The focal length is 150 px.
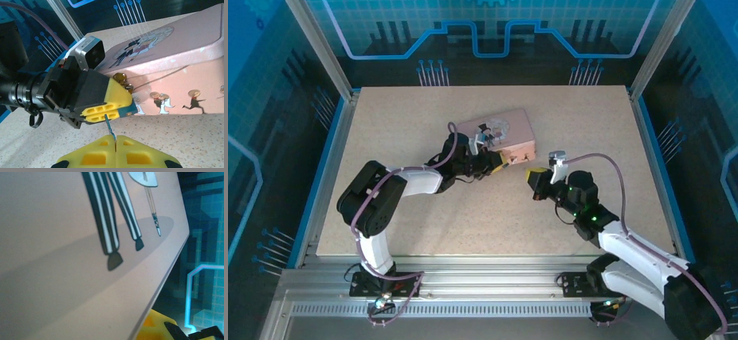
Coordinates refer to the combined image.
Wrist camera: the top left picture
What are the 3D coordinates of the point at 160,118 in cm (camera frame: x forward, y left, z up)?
(28.8, -9.1, -6.6)

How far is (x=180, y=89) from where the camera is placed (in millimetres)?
177

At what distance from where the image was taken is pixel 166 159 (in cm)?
6.3

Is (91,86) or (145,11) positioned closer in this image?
(91,86)

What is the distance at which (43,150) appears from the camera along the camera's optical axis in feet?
1.239

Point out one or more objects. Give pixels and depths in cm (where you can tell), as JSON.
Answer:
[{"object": "key", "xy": [109, 126]}, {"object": "padlock", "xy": [121, 78], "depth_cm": 21.1}]

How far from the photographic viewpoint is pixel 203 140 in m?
0.229

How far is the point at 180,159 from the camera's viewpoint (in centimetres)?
22.5

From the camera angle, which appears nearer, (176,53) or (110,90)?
(176,53)

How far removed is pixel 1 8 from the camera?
63.5 cm

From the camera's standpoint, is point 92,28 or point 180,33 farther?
point 92,28

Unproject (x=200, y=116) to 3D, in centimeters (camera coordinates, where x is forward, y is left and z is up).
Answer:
(25.6, -14.9, -5.5)

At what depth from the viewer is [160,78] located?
183 mm

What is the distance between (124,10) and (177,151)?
0.565 metres

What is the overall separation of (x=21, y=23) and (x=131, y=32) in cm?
49.2

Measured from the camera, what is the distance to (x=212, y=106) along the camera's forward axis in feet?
0.555

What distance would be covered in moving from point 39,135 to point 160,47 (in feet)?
1.292

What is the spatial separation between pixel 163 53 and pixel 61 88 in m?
0.126
